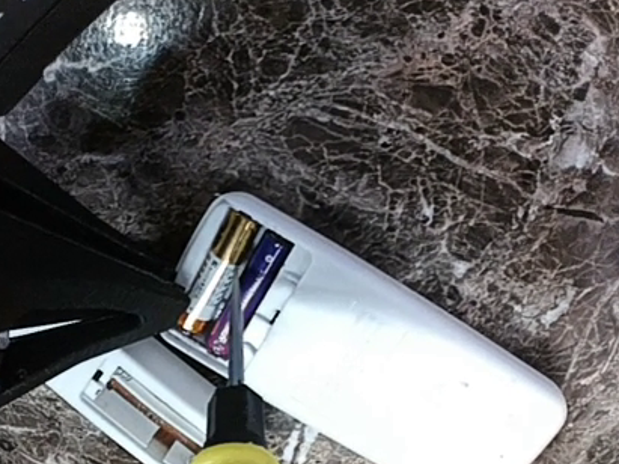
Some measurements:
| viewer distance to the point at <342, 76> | 14.9cm |
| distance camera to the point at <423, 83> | 14.7cm |
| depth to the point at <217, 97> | 15.3cm |
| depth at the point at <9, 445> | 19.7cm |
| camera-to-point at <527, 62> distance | 14.2cm |
